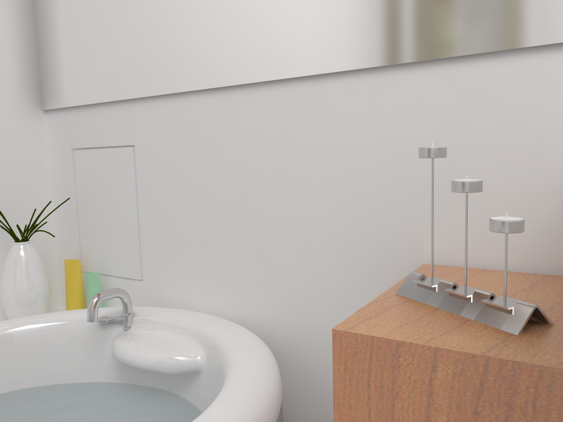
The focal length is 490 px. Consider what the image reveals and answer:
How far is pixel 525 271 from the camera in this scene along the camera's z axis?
2.45 ft

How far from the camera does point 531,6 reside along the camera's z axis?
2.29 ft

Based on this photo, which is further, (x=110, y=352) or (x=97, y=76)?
(x=97, y=76)

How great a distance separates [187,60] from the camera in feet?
3.42

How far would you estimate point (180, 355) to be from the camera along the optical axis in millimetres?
913

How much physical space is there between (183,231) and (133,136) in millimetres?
264

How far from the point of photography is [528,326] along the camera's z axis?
1.68 feet

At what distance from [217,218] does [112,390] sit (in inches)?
16.3

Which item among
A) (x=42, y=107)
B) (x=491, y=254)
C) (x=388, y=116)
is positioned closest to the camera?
(x=491, y=254)

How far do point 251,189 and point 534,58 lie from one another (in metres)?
0.55

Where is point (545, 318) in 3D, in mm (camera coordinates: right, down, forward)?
(276, 113, 511)

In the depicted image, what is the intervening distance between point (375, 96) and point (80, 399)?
81cm

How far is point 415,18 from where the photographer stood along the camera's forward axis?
784 millimetres

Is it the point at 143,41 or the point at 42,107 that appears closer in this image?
the point at 143,41

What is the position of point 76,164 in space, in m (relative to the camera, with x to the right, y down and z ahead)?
(-0.54, -0.12, 1.29)

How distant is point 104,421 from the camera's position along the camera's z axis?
88cm

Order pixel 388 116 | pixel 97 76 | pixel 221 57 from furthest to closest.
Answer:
pixel 97 76 → pixel 221 57 → pixel 388 116

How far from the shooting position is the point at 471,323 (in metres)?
0.53

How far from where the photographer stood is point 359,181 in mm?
873

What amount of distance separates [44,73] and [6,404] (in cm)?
83

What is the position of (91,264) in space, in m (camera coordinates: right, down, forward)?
(-0.51, 0.14, 1.30)

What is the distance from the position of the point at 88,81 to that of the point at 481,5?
3.02 feet

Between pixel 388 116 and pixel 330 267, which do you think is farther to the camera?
pixel 330 267
